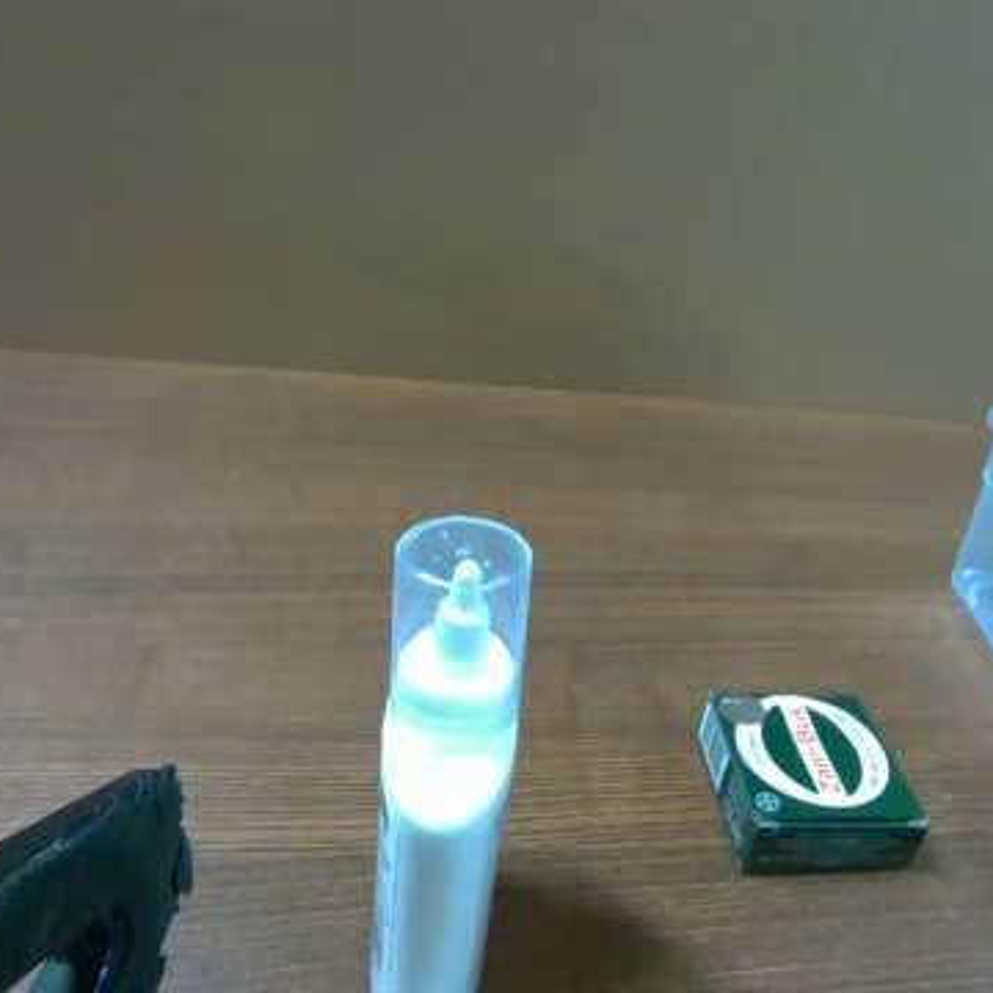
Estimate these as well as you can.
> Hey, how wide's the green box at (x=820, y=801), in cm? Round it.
7
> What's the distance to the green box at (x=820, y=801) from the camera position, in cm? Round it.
30
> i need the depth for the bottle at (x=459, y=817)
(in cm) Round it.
18
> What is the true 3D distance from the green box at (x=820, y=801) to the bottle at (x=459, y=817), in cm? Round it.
16
